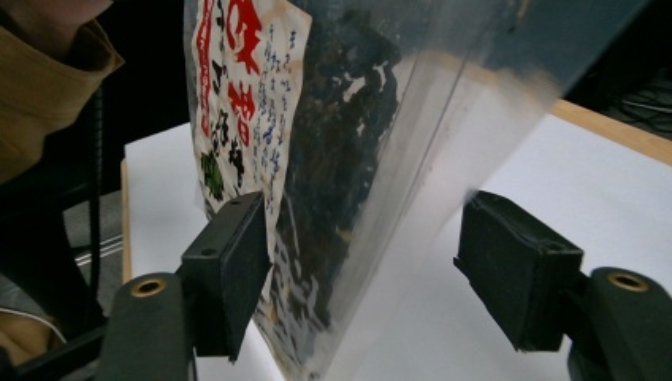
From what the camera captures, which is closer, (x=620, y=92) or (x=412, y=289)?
(x=412, y=289)

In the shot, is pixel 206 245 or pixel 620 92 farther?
pixel 620 92

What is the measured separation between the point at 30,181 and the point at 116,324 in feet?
1.610

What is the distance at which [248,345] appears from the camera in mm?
258

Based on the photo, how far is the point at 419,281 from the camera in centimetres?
27.8

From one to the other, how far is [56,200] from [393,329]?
42.2 centimetres

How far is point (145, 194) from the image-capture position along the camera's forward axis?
1.363 ft

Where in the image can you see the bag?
[316, 159]

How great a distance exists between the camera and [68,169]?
442mm

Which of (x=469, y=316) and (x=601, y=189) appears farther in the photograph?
(x=601, y=189)

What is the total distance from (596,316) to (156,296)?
3.11 inches

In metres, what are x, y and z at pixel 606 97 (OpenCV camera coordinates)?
(1.178, -0.403, 1.487)

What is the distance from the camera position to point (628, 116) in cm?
149.7

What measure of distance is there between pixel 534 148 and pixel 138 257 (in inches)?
17.17

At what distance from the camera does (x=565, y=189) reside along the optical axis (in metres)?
0.332

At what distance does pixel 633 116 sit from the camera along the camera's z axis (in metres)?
1.493

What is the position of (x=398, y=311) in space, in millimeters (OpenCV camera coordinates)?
(48, 92, 261)

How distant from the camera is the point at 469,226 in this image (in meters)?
0.096
